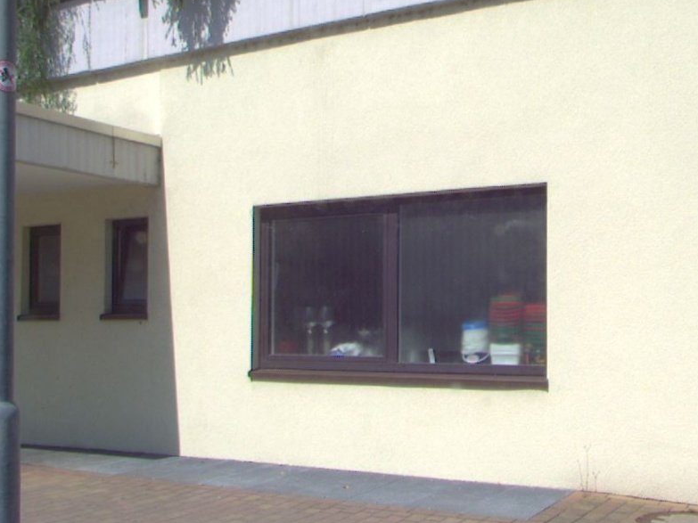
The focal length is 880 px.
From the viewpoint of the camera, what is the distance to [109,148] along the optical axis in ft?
28.1

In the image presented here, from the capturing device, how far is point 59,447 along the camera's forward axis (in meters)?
9.43

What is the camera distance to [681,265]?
6200 mm

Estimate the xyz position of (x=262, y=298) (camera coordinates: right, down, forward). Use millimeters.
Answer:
(-802, 348, 8425)

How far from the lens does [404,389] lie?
7.39 meters

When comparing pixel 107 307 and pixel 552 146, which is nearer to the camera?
pixel 552 146

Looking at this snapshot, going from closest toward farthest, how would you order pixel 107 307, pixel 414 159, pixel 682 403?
pixel 682 403, pixel 414 159, pixel 107 307

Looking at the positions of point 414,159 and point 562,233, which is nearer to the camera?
point 562,233

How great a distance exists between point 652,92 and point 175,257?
16.0 feet

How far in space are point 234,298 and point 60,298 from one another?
2.48 m

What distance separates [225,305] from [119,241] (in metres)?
1.67

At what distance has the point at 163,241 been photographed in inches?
356

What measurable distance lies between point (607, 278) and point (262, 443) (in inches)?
141

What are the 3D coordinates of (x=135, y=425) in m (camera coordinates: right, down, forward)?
(-2.15, 1.62, 9.10)

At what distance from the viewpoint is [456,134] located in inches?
285

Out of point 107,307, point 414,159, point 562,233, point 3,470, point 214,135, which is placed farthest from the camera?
point 107,307

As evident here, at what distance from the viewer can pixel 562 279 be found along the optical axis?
6.69m

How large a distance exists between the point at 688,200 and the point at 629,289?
752 millimetres

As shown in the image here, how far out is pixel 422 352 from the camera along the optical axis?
776cm

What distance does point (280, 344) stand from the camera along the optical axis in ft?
28.2

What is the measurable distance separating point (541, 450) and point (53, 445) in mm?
5532

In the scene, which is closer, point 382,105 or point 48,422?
point 382,105

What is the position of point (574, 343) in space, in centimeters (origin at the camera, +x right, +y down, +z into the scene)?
(175, 61, 659)
